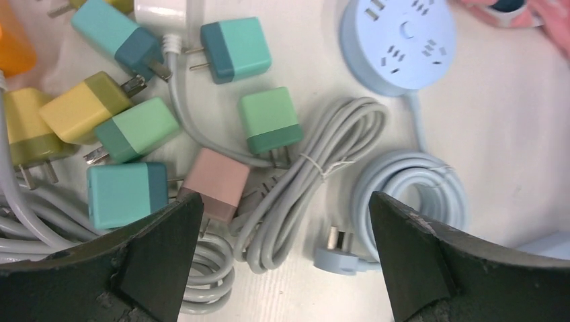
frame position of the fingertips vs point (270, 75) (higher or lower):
lower
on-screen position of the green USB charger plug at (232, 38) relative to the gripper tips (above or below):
above
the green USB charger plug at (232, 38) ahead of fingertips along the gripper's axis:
12.8 cm
